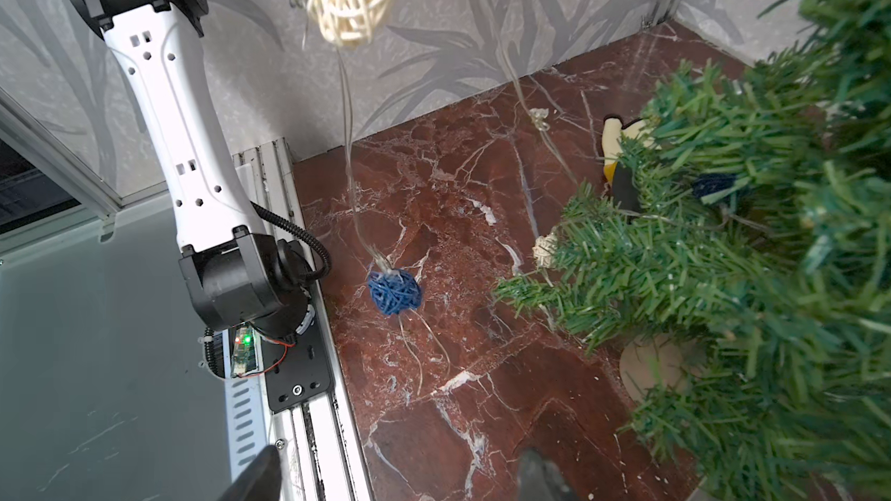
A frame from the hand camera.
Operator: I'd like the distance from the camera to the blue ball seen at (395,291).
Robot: Maybe 16.6 inches.
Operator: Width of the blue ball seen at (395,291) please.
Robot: Something like 2.3 inches.
